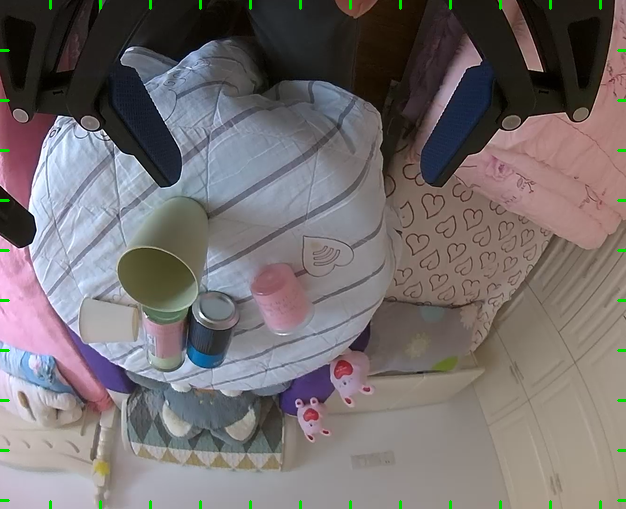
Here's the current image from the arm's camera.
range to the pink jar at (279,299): 32.5 centimeters
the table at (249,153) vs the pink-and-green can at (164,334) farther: The pink-and-green can
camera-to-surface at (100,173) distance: 23.9 centimeters
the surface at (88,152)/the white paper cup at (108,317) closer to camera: The surface at (88,152)
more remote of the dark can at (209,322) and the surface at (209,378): The surface at (209,378)
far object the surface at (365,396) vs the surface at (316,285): The surface at (365,396)
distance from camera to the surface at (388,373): 119.1 centimeters
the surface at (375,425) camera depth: 136.7 centimeters
